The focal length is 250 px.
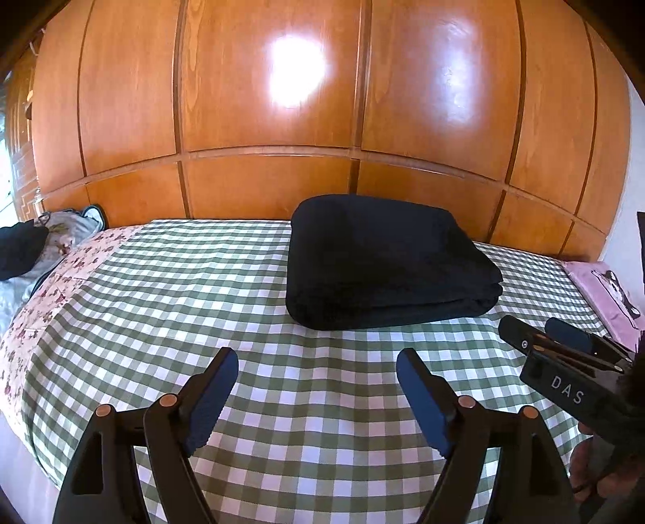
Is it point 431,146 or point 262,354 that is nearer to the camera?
point 262,354

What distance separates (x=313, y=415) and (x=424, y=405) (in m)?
0.147

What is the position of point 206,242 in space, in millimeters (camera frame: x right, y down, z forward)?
(-211, -72, 435)

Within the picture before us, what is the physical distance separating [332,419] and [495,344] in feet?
0.758

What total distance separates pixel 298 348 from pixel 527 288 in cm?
45.9

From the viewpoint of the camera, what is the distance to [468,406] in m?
0.067

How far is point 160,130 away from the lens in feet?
1.339

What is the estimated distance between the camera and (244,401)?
0.688ft

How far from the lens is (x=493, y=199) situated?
0.479 metres

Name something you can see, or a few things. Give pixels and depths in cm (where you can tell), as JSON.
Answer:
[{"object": "green-checked bed cover", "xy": [202, 306], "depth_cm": 30.8}, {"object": "black pants", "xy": [383, 262], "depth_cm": 28.2}, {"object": "floral sheet", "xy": [61, 282]}, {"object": "wooden panelled wall", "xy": [323, 121], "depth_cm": 41.5}]

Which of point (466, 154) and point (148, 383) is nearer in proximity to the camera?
point (148, 383)

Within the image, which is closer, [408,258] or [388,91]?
[408,258]

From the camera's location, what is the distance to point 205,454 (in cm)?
15.7

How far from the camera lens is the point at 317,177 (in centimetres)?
48.9

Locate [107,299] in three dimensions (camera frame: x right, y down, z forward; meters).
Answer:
(-0.346, 0.031, 0.299)

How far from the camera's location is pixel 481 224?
0.523m

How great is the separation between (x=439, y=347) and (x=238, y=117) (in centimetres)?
53.4

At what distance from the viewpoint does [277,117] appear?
1.348 feet
